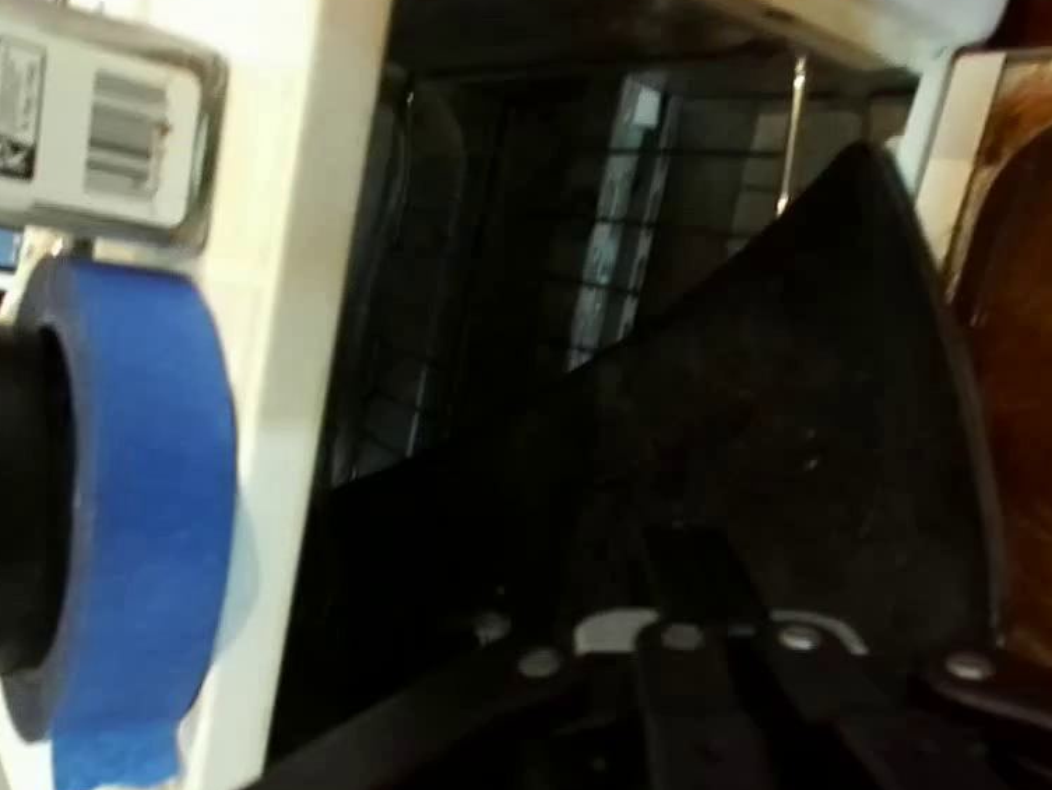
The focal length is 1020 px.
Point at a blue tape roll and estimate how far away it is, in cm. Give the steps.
Position in the image: (106, 697)
Endpoints: (112, 784), (132, 268)
Size in the image = √((132 − 112)² + (784 − 268)²) = 516 px
Physical size ≈ 10.3 cm
Depth = focal length × physical size / size in the image = 1020 × 10.3 / 516 = 20.4 cm
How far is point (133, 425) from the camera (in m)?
0.186
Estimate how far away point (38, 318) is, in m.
0.223
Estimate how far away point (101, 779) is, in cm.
20.3
